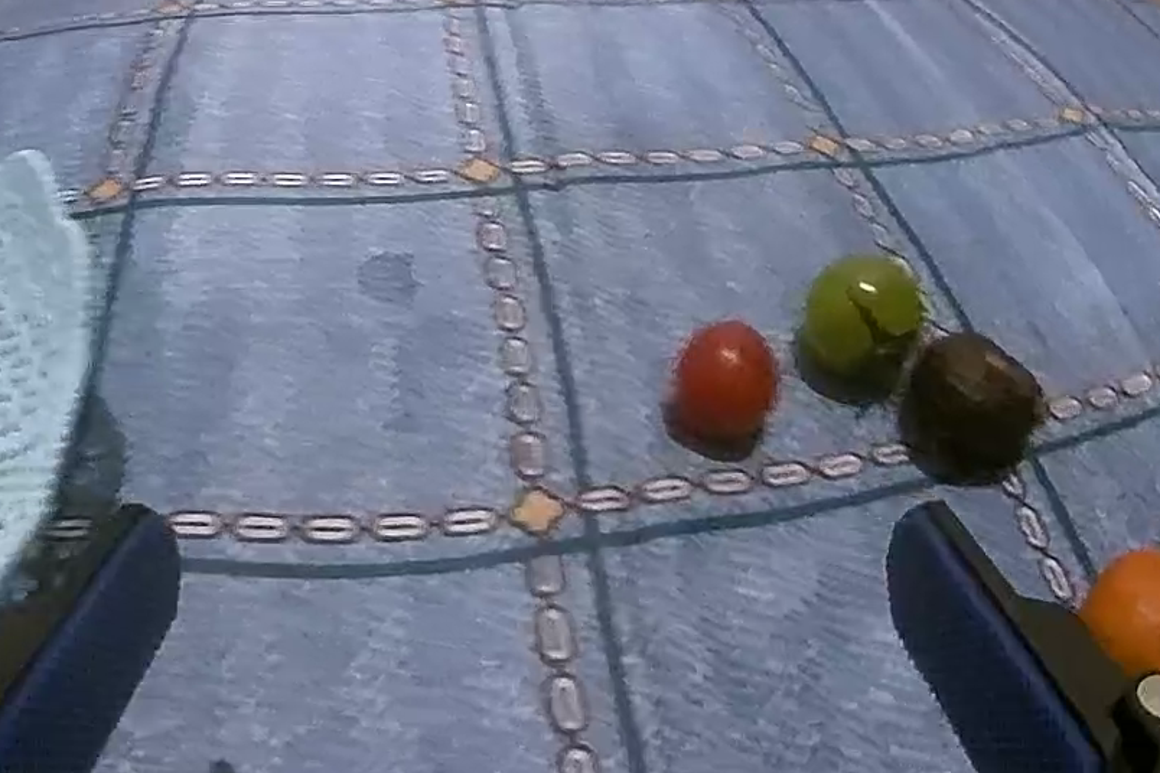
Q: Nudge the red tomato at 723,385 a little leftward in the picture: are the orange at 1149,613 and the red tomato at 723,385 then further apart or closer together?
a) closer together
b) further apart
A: b
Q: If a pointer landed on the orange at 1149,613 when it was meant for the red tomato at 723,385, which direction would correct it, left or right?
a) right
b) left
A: b
